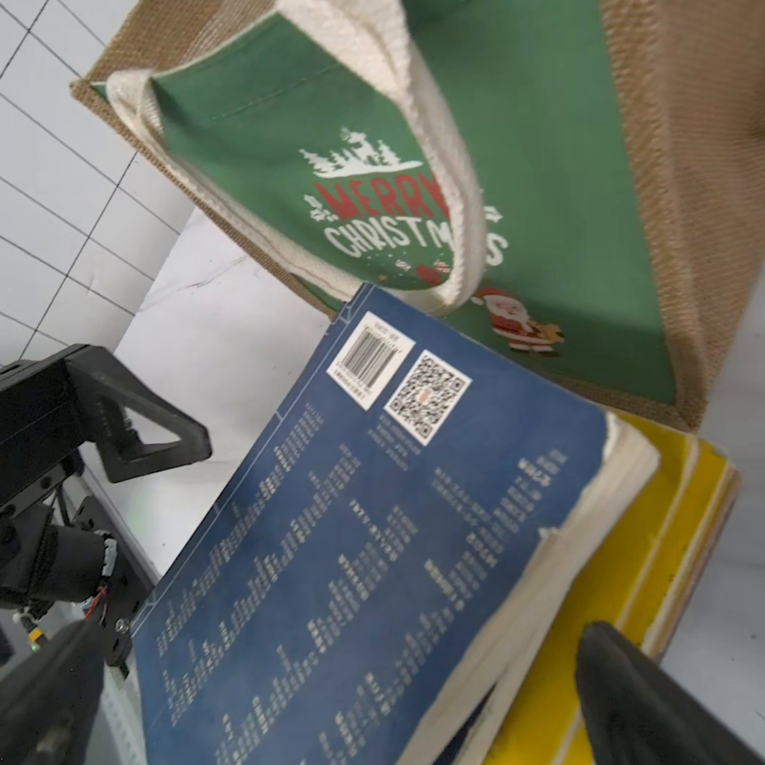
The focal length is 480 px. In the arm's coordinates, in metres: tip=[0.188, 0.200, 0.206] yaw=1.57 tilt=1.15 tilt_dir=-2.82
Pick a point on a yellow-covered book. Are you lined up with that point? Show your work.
Yellow-covered book: at (523, 753)
Where the gripper would land, going straight down: (438, 662)
Gap right in the image ~ 0.004 m
Gap up in the image ~ -0.019 m
Image right, in the arm's axes = (cos(yaw), sin(yaw)) = (cos(1.57), sin(1.57)) = (0.001, 1.000)
Image up, in the arm's axes = (-sin(yaw), cos(yaw)) = (-1.000, 0.001)
Move = gap right * image right + gap up * image up = 0.004 * (0.001, 1.000) + (-0.019) * (-1.000, 0.001) = (0.019, 0.004) m
New position = tip + move = (0.188, 0.200) + (0.019, 0.004) = (0.207, 0.204) m
Length of the move = sqrt(0.019**2 + 0.004**2) = 0.019 m
Lined up (within 0.02 m)? 0.019 < 0.02, so yes
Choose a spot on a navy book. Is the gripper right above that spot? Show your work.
Navy book: at (432, 487)
Where the gripper would land, going straight down: (438, 662)
Gap right in the image ~ 0.003 m
Gap up in the image ~ 0.043 m
Image right, in the arm's axes = (cos(yaw), sin(yaw)) = (cos(1.57), sin(1.57)) = (0.001, 1.000)
Image up, in the arm's axes = (-sin(yaw), cos(yaw)) = (-1.000, 0.001)
Move = gap right * image right + gap up * image up = 0.003 * (0.001, 1.000) + 0.043 * (-1.000, 0.001) = (-0.043, 0.003) m
New position = tip + move = (0.188, 0.200) + (-0.043, 0.003) = (0.145, 0.203) m
Length of the move = sqrt((-0.043)**2 + 0.003**2) = 0.043 m
Lined up (within 0.02 m)? 0.043 >= 0.02, so no
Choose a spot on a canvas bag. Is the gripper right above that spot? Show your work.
Canvas bag: at (489, 128)
Where the gripper would land, going straight down: (438, 662)
Gap right in the image ~ 0.049 m
Gap up in the image ~ 0.133 m
Image right, in the arm's axes = (cos(yaw), sin(yaw)) = (cos(1.57), sin(1.57)) = (0.001, 1.000)
Image up, in the arm's axes = (-sin(yaw), cos(yaw)) = (-1.000, 0.001)
Move = gap right * image right + gap up * image up = 0.049 * (0.001, 1.000) + 0.133 * (-1.000, 0.001) = (-0.133, 0.049) m
New position = tip + move = (0.188, 0.200) + (-0.133, 0.049) = (0.055, 0.249) m
Length of the move = sqrt((-0.133)**2 + 0.049**2) = 0.142 m
Lined up (within 0.02 m)? 0.142 >= 0.02, so no
